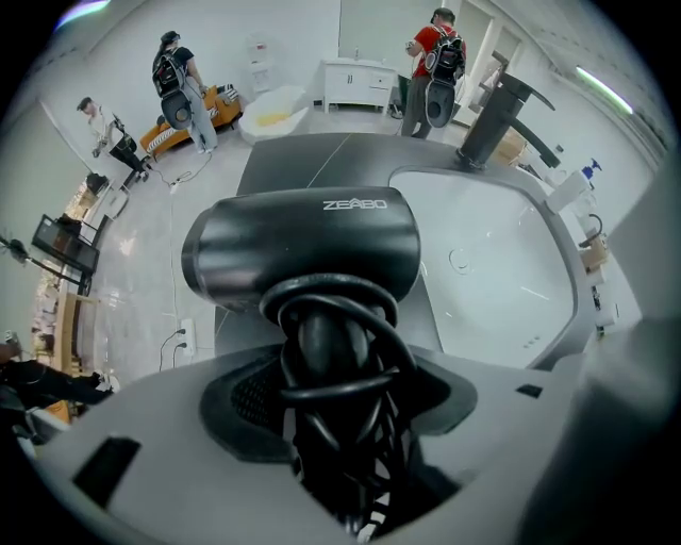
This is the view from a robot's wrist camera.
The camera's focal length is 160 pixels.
3D distance between the surface at (211, 163) and the surface at (251, 136): 0.55 meters
range to the surface at (252, 143): 1.33 meters
the surface at (251, 136) camera depth: 1.26 meters
measured depth of the surface at (211, 163): 1.30 meters
